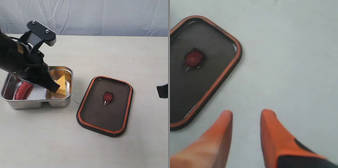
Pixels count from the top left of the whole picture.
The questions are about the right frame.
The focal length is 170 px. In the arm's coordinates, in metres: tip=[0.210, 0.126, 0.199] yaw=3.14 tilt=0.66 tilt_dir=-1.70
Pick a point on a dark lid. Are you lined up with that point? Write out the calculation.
Dark lid: at (175, 91)
Going straight down, the gripper lands at: (234, 126)
Offset right in the picture ≈ -0.112 m
Offset up in the picture ≈ 0.063 m
Picture right, in the arm's axes = (cos(yaw), sin(yaw)) = (cos(3.14), sin(3.14)) = (-1.000, 0.002)
Picture up, in the arm's axes = (-sin(yaw), cos(yaw)) = (-0.002, -1.000)
Move = offset right × picture right + offset up × picture up = -0.112 × (-1.000, 0.002) + 0.063 × (-0.002, -1.000) = (0.112, -0.063) m
Target = tip + move = (0.210, 0.126) + (0.112, -0.063) = (0.322, 0.063) m
Length of the move = √(0.112² + (-0.063)²) = 0.129 m
Lined up (within 0.02 m)? 0.129 ≥ 0.02, so no
